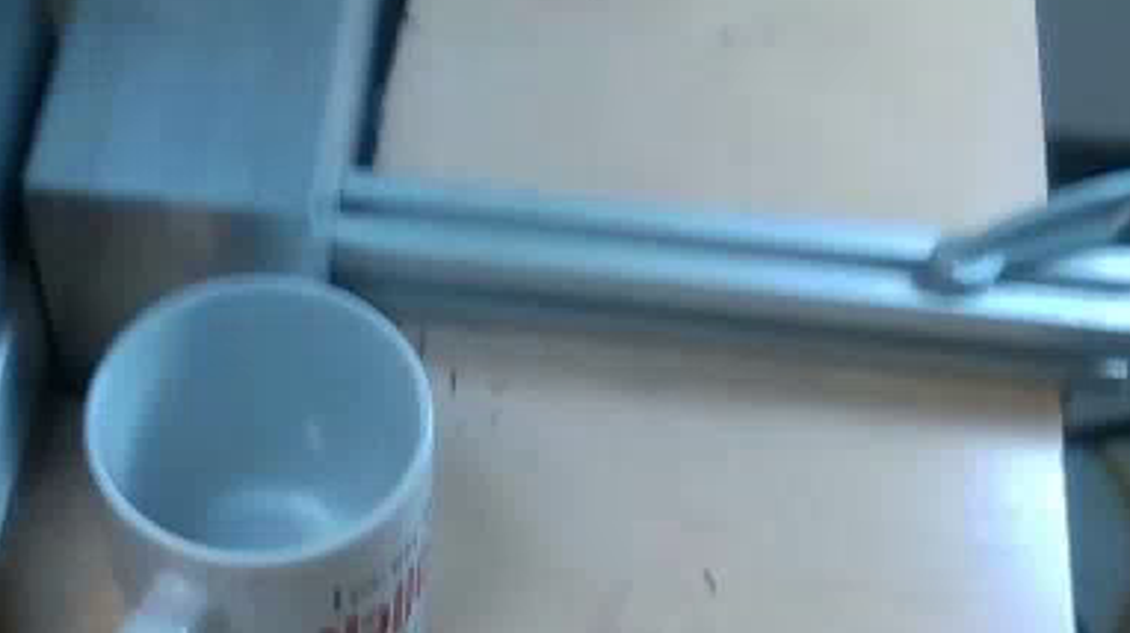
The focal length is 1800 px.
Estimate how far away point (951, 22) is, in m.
0.630
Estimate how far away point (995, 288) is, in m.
0.533
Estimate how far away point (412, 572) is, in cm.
44.5
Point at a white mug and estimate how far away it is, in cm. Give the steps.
Position in the image: (261, 418)
Edge pixels: (111, 552), (428, 549)
Span in pixels = sqrt((428 - 111)**2 + (552 - 549)**2) = 317 px
Physical span ~ 7.6 cm
Depth = focal length * physical span / span in pixels = 1800 * 7.6 / 317 = 43.2 cm
